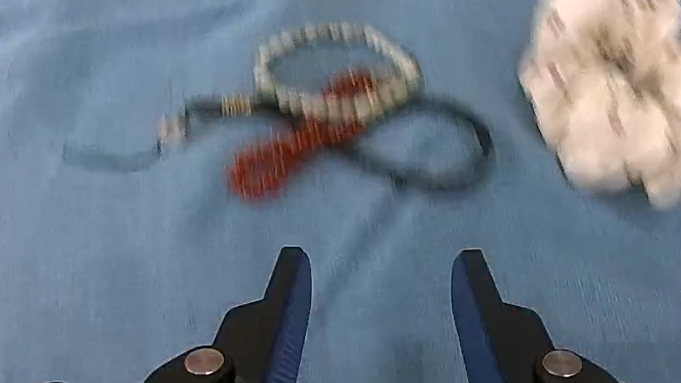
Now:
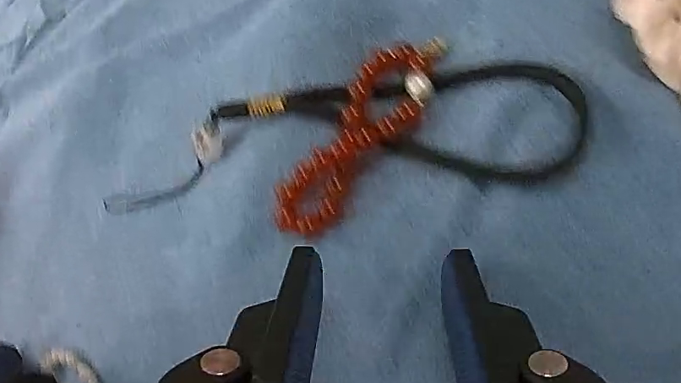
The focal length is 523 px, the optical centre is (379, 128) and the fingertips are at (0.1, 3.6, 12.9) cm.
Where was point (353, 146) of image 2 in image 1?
[304, 146]
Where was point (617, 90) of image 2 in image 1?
[512, 138]
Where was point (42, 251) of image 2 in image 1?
out of view
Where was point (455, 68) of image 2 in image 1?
[396, 101]
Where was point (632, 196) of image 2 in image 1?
[510, 218]
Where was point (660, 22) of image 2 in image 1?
[554, 98]
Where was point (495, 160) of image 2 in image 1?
[411, 171]
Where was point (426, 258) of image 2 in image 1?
[349, 237]
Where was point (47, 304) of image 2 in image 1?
out of view
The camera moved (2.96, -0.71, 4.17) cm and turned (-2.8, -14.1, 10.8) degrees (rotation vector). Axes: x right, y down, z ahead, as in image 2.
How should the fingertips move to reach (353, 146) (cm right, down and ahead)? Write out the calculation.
Match in image 1: (304, 146)
Lens distortion: small
With the camera's turn undone = (304, 146) rotated by (2.8, 14.1, -10.8) degrees = (435, 122)
Disparity in x = 435 - 353 = 82 px
Pixels from centre = 435 - 379 = 56 px
Depth = (focal length * move right - pixels from centre * move ahead) / disparity = (523 * 2.96 - 56 * 4.17) / 82 = (1548.08 - 233.52) / 82 = 1314.56 / 82 = 16.0 cm
Right of the camera = (x - centre x) * depth / focal length = (353 - 379) * 16.0 / 523 = -0.8 cm
Down from the camera = (y - centre y) * depth / focal length = (146 - 128) * 16.0 / 523 = 0.6 cm
From the fingertips = (right, down, depth) - fingertips = (-0.8, 0.6, 16.0) - (0.1, 3.6, 12.9) = (-0.9, -3.0, 3.1) cm
Between the fingers? no
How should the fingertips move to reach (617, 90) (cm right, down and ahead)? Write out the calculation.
Match in image 1: (512, 138)
Lens distortion: too large to triangulate
Estimated depth ~ 13.5 cm
Right of the camera ~ 6.6 cm
Down from the camera ~ -1.0 cm
From the fingertips = (right, down, depth) - fingertips = (6.6, -1.0, 13.5) - (0.1, 3.6, 12.9) = (6.5, -4.6, 0.6) cm
Between the fingers? no
